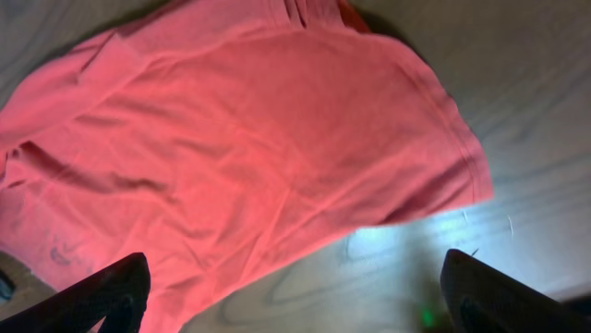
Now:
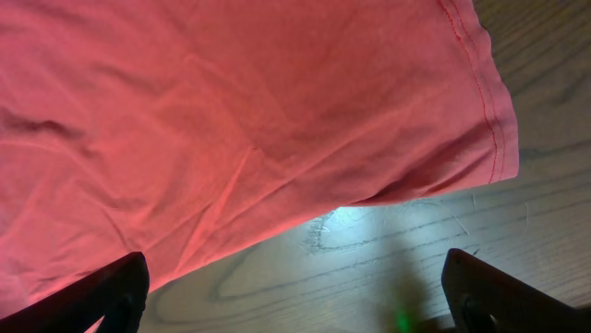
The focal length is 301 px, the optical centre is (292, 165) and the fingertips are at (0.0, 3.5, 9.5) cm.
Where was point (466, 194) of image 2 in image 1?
[458, 213]
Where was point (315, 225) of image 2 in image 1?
[342, 242]
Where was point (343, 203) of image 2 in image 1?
[362, 226]
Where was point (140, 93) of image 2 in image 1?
[207, 157]
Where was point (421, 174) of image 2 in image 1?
[419, 200]
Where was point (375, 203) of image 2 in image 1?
[386, 224]
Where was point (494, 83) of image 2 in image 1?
[464, 132]
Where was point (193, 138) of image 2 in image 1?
[246, 185]
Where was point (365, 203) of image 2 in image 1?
[378, 224]
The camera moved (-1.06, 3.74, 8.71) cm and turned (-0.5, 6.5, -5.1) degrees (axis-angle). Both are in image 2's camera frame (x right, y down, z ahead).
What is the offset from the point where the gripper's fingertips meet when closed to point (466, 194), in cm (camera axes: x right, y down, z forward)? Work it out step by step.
In image 1: (458, 213)
Lens distortion: small
With the camera's turn undone = (458, 213) rotated by (0.5, -6.5, 5.1) degrees = (411, 220)
Shift in x = 411 − 466 = -55 px
Pixels from centre = 411 − 292 = 119 px
Depth = (focal length × move right − pixels from centre × move ahead) / shift = (301 × (-1.06) − 119 × 8.71) / (-55) = (-319.06 − 1036.49) / (-55) = -1355.55 / (-55) = 24.6 cm
Right of the camera = (x − centre x) × depth / focal length = (466 − 292) × 24.6 / 301 = 14.2 cm
Down from the camera = (y − centre y) × depth / focal length = (194 − 165) × 24.6 / 301 = 2.4 cm
Offset = (right, down, depth) − fingertips = (14.2, 2.4, 24.6) − (0.0, 3.5, 9.5) = (14.2, -1.1, 15.1) cm
Between the fingers? no
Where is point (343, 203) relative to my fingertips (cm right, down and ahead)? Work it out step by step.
In image 1: (362, 226)
Lens distortion: small
With the camera's turn undone = (362, 226) rotated by (0.5, -6.5, 5.1) degrees = (321, 227)
Shift in y = 227 − 203 = 24 px
Pixels from centre = 227 − 165 = 62 px
Depth = (focal length × move down − pixels from centre × move ahead) / shift = (301 × 3.74 − 62 × 8.71) / 24 = (1125.74 − 540.02) / 24 = 585.72 / 24 = 24.4 cm
Right of the camera = (x − centre x) × depth / focal length = (343 − 292) × 24.4 / 301 = 4.1 cm
Down from the camera = (y − centre y) × depth / focal length = (203 − 165) × 24.4 / 301 = 3.1 cm
Offset = (right, down, depth) − fingertips = (4.1, 3.1, 24.4) − (0.0, 3.5, 9.5) = (4.1, -0.4, 14.9) cm
Between the fingers? no
